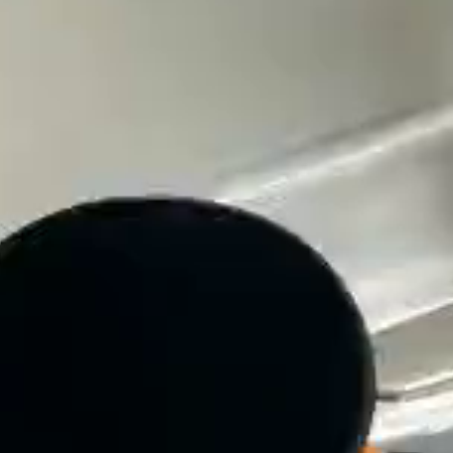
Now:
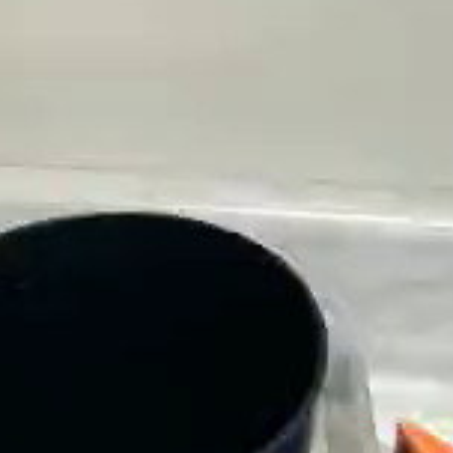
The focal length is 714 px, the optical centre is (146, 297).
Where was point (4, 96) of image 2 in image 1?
out of view
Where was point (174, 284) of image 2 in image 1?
moved
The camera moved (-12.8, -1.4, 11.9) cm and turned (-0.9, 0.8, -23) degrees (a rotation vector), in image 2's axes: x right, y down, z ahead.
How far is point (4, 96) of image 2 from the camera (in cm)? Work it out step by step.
Same point in image 1: out of view, so can't triangulate
Depth by eye ~ 36.1 cm
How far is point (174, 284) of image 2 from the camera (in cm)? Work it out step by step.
Same point in image 1: it moved, so can't triangulate
Depth by eye ~ 17.5 cm
